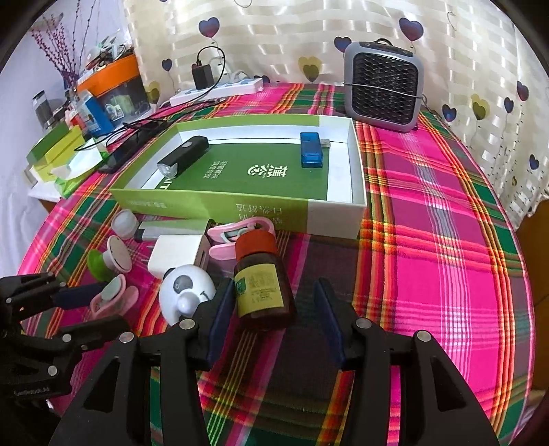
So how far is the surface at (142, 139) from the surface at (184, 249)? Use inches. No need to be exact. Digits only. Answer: 12
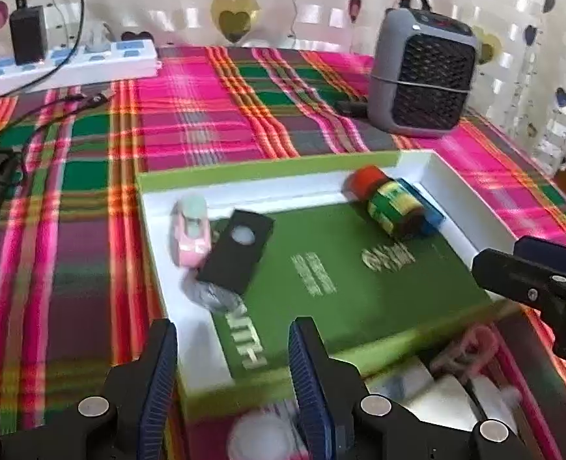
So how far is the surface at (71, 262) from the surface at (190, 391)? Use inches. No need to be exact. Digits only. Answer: 5
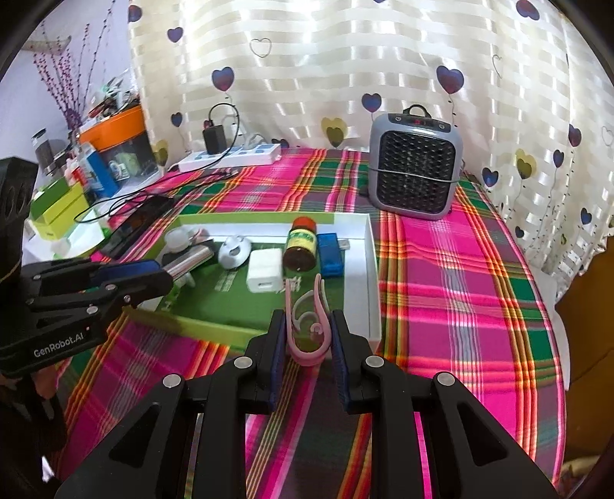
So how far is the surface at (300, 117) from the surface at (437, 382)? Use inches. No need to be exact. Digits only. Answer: 22
